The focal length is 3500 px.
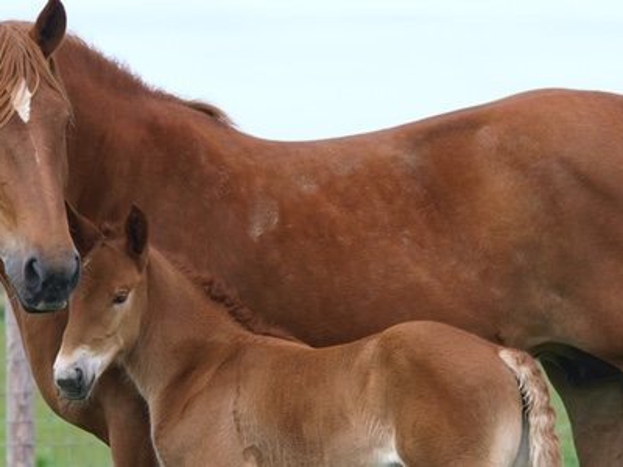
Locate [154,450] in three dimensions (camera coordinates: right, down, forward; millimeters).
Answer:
(-485, 673, 10846)

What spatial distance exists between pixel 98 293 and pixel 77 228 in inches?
9.3

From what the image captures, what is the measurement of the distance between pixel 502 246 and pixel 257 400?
1025 millimetres

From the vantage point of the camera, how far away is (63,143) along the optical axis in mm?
10136

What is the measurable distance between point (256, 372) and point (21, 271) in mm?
1351

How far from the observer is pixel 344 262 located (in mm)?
11039

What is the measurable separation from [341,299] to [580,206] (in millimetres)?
821

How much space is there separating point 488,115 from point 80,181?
4.75ft

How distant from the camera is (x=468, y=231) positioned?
11.1m

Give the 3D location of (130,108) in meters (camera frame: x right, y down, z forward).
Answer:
(-0.57, -0.39, 10.99)

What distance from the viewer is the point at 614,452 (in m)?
12.2

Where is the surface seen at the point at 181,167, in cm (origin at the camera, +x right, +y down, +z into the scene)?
(-41, -21, 1099)

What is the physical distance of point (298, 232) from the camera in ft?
36.2

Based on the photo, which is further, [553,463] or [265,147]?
[265,147]

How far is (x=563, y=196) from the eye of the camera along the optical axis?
1117 centimetres

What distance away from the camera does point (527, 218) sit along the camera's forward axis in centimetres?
1112

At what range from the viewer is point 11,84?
9.89 m

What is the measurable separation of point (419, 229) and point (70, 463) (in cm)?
688

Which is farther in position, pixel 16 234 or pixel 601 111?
pixel 601 111

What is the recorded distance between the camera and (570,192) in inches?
440
